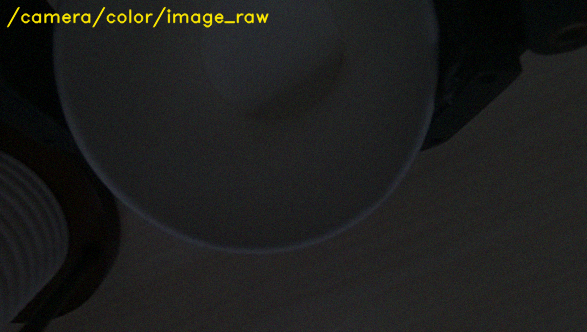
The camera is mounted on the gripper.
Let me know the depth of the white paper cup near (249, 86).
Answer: 14.4 cm
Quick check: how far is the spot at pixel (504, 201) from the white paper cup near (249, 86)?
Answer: 12.0 cm
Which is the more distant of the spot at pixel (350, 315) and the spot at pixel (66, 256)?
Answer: The spot at pixel (350, 315)
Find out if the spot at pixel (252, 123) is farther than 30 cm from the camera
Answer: No
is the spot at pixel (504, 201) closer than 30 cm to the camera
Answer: Yes
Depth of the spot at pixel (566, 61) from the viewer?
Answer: 14.6 cm
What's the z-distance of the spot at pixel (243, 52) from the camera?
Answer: 13.8 cm
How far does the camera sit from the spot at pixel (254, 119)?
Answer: 14.5 cm
